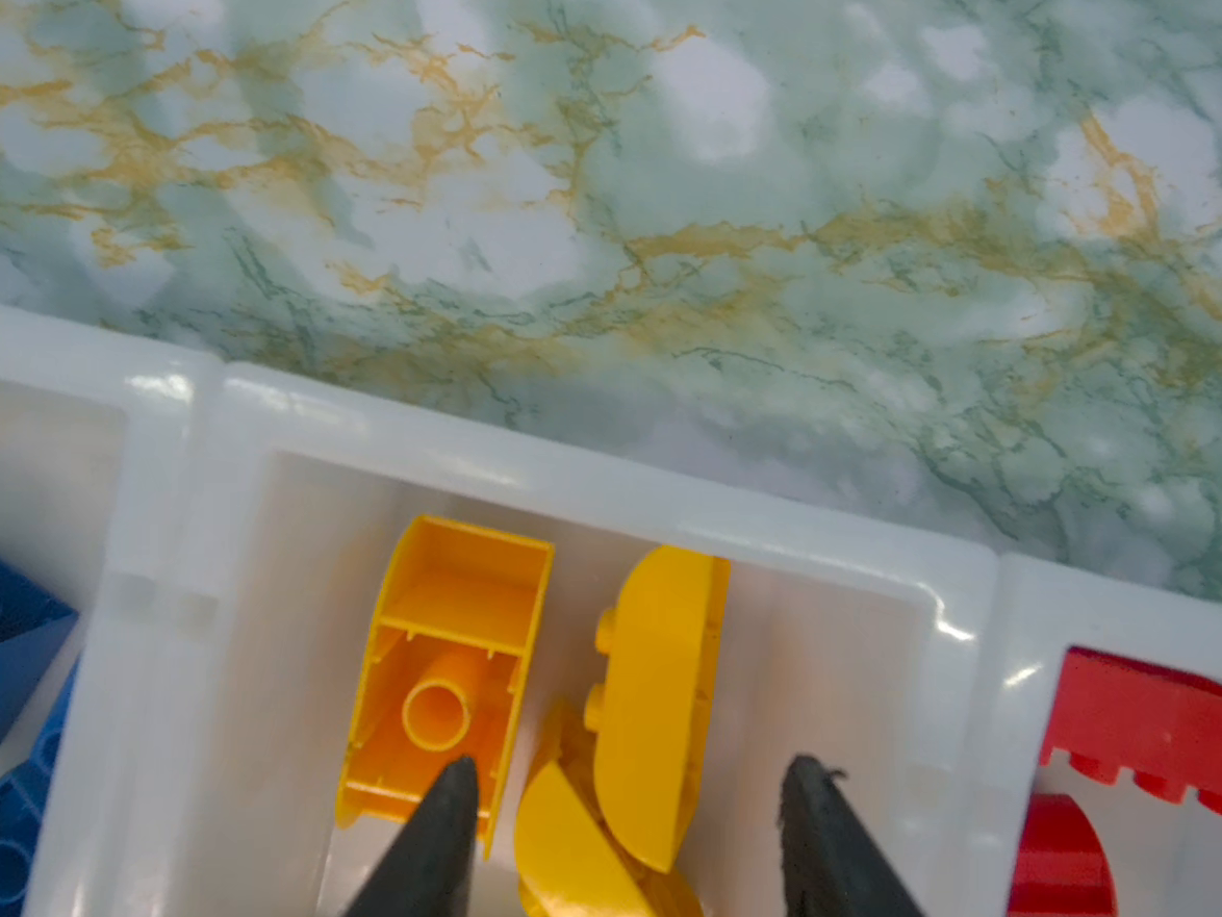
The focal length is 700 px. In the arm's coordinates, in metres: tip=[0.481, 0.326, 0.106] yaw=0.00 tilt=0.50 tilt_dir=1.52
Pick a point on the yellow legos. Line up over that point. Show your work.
Yellow legos: pixel (656, 713)
Spot straight below the gripper: (609, 682)
Gap right in the image: about 0.009 m
Gap up in the image: about -0.006 m
Image right, in the arm's axes = (cos(yaw), sin(yaw)) = (cos(0.00), sin(0.00)) = (1.000, 0.000)
Image up, in the arm's axes = (-sin(yaw), cos(yaw)) = (0.000, 1.000)
Move = gap right * image right + gap up * image up = 0.009 * (1.000, 0.000) + (-0.006) * (0.000, 1.000) = (0.009, -0.006) m
Goal = tip + move = (0.481, 0.326) + (0.009, -0.006) = (0.490, 0.320) m
Length of the move = sqrt(0.009^2 + (-0.006)^2) = 0.011 m
Lined up to begin with (within 0.02 m)? 0.011 < 0.02, so yes
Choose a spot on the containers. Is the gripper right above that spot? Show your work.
Containers: pixel (601, 481)
Spot straight below the gripper: (609, 682)
Gap right in the image: about -0.002 m
Gap up in the image: about 0.040 m
Image right, in the arm's axes = (cos(yaw), sin(yaw)) = (cos(0.00), sin(0.00)) = (1.000, 0.000)
Image up, in the arm's axes = (-sin(yaw), cos(yaw)) = (0.000, 1.000)
Move = gap right * image right + gap up * image up = -0.002 * (1.000, 0.000) + 0.040 * (0.000, 1.000) = (-0.002, 0.040) m
Goal = tip + move = (0.481, 0.326) + (-0.002, 0.040) = (0.479, 0.366) m
Length of the move = sqrt((-0.002)^2 + 0.040^2) = 0.040 m
Lined up (within 0.02 m)? 0.040 >= 0.02, so no
